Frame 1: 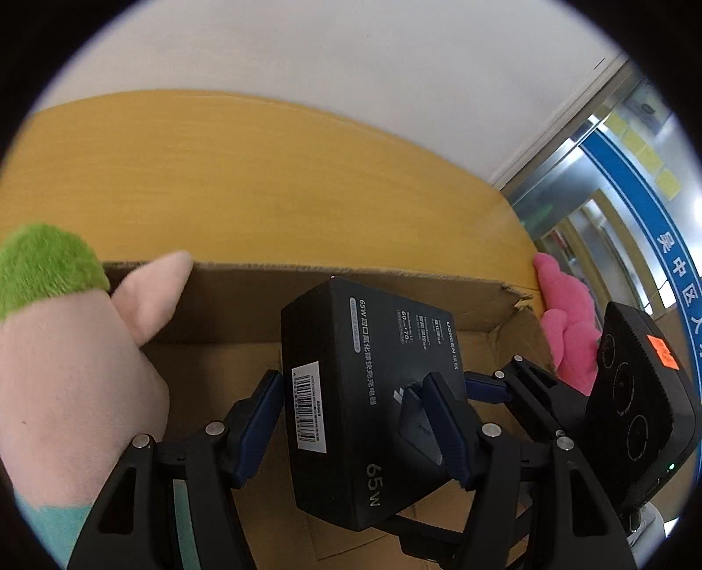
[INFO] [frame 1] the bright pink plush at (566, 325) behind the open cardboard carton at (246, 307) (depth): 21.0 centimetres
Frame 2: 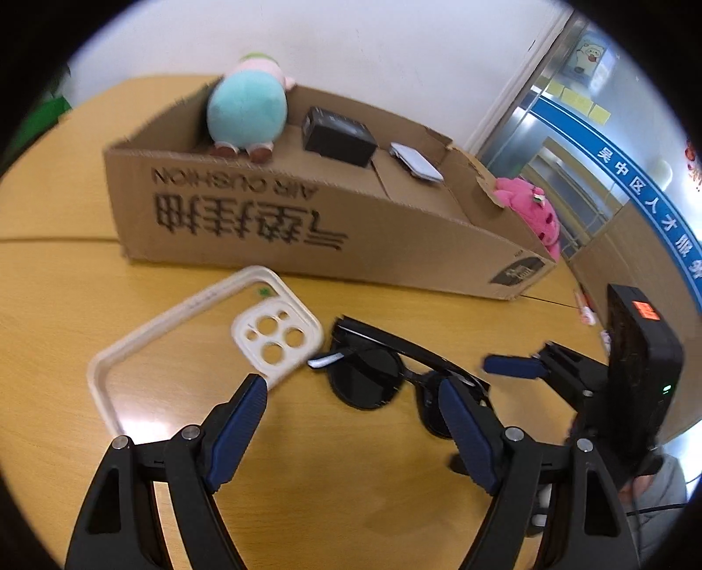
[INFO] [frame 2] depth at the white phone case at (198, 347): 14.3 centimetres
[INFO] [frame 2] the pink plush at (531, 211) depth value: 46.4 centimetres
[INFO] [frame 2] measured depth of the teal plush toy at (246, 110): 21.1 centimetres
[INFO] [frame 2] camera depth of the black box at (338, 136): 31.3 centimetres
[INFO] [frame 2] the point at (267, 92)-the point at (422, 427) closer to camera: the point at (422, 427)
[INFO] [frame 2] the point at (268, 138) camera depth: 25.8 centimetres
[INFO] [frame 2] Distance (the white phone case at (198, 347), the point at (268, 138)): 24.6 centimetres
